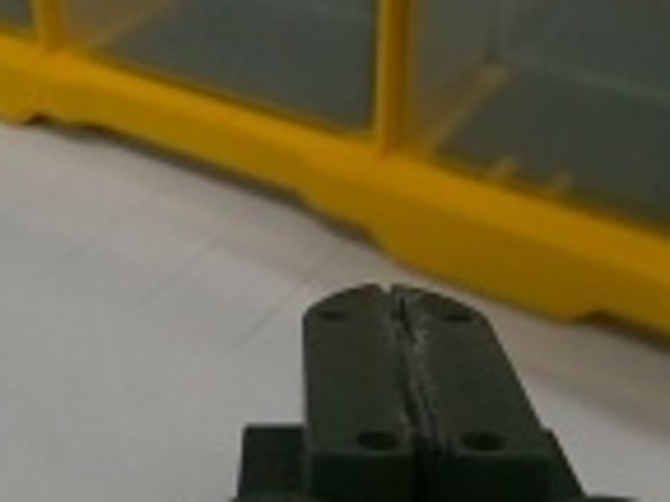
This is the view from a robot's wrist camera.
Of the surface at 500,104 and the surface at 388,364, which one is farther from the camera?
surface at 500,104

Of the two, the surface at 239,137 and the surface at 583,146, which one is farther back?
surface at 239,137

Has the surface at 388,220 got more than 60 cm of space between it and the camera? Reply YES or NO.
NO

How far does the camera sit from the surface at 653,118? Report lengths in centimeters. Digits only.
22.9

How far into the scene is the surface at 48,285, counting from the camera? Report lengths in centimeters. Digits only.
26.8

